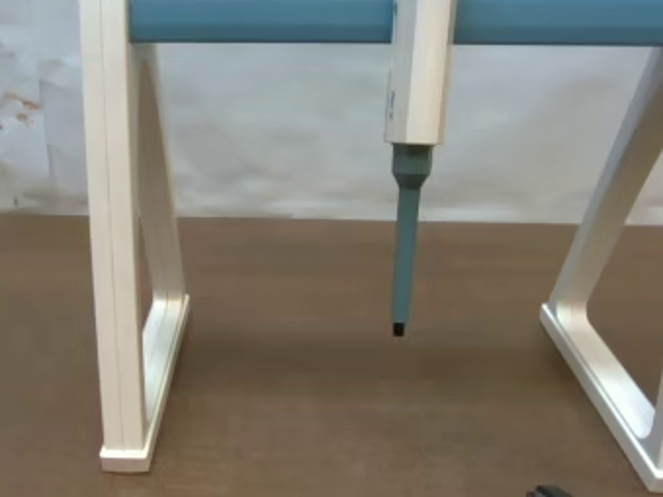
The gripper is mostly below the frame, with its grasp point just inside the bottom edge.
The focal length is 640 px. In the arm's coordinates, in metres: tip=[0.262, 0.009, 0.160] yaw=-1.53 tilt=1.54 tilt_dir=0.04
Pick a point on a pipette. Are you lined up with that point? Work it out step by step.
Pipette: pixel (411, 157)
Where the gripper would land if it went straight down: below the image
Gap right in the image: about 0.064 m
Gap up in the image: about 0.202 m
Image right, in the arm's axes = (cos(yaw), sin(yaw)) = (cos(-1.53), sin(-1.53)) = (0.041, -0.999)
Image up, in the arm's axes = (-sin(yaw), cos(yaw)) = (0.999, 0.041)
Move = gap right * image right + gap up * image up = 0.064 * (0.041, -0.999) + 0.202 * (0.999, 0.041) = (0.204, -0.056) m
Goal = tip + move = (0.262, 0.009) + (0.204, -0.056) = (0.466, -0.047) m
Length of the move = sqrt(0.204^2 + (-0.056)^2) = 0.212 m
Lined up (within 0.02 m)? 0.212 >= 0.02, so no
